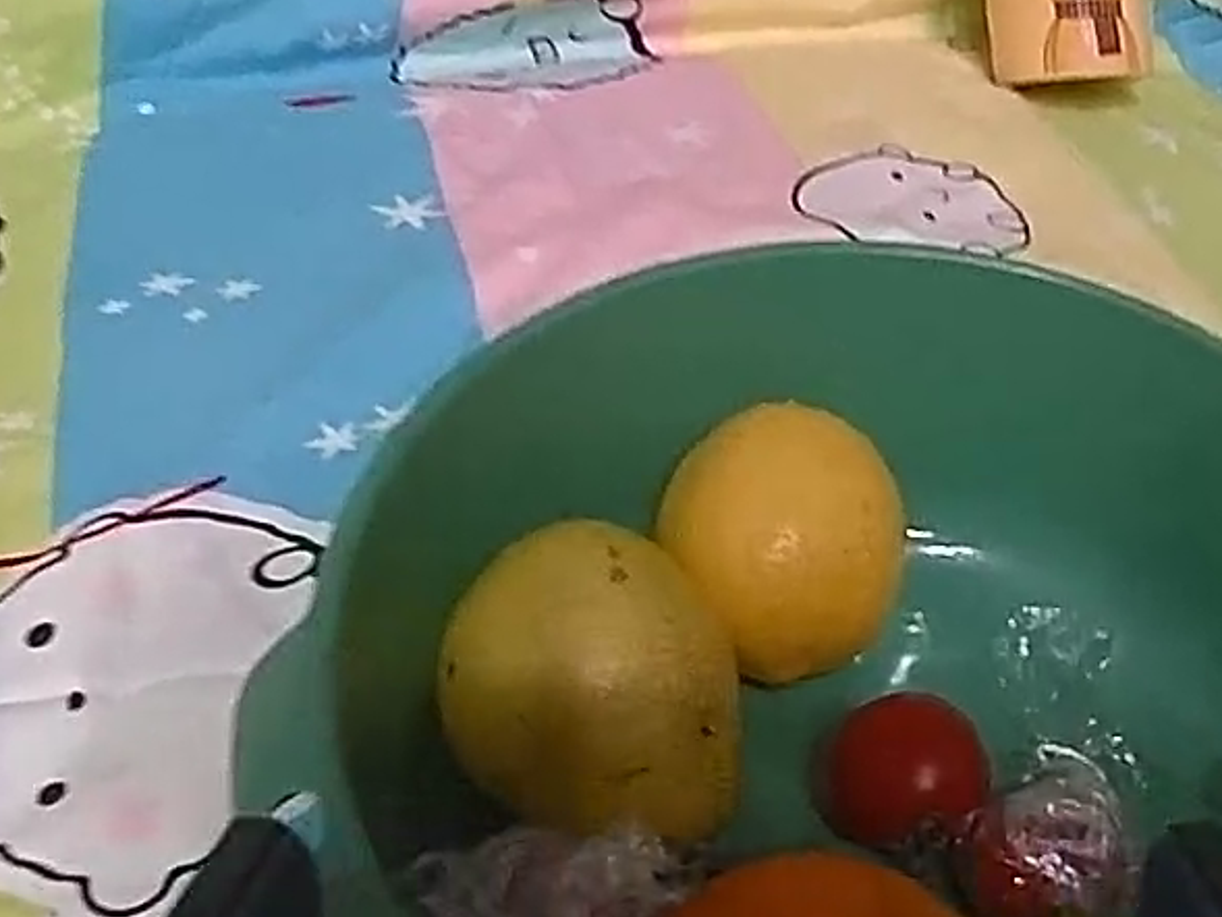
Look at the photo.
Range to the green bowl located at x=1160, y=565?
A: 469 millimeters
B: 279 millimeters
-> B
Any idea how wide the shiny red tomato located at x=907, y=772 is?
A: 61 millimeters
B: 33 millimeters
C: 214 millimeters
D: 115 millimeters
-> B
